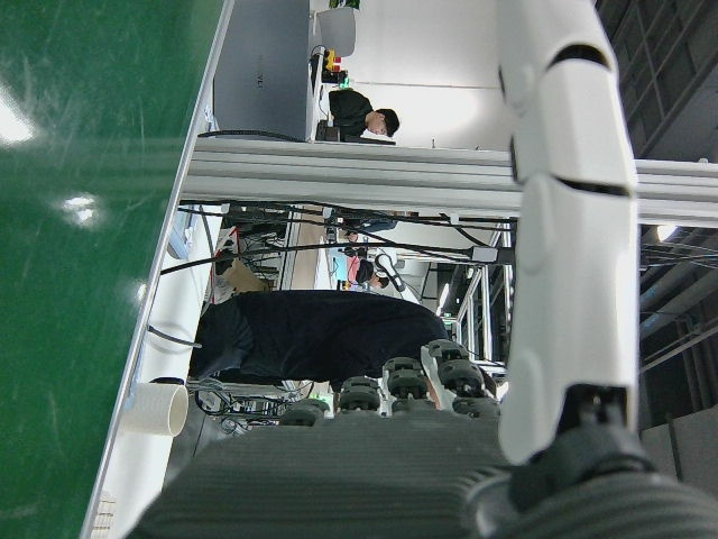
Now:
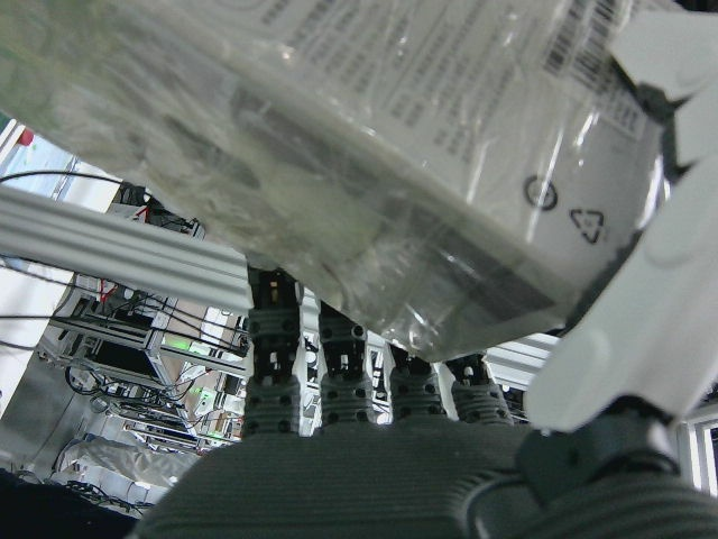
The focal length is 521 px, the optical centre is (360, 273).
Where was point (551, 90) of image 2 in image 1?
out of view
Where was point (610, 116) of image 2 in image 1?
out of view
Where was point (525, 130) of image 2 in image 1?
out of view
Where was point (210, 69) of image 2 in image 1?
out of view
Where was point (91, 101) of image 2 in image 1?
out of view
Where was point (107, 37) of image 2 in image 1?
out of view
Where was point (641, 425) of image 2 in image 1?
on the gripper
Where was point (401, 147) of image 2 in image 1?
out of view
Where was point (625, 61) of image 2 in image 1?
out of view
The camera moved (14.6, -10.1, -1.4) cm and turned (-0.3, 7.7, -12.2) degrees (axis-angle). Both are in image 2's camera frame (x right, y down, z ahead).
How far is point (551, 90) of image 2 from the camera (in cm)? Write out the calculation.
Match in image 1: out of view, so can't triangulate
Depth by eye ~ 10.7 cm
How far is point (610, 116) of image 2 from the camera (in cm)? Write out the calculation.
Match in image 1: out of view, so can't triangulate
Depth by eye ~ 10.8 cm
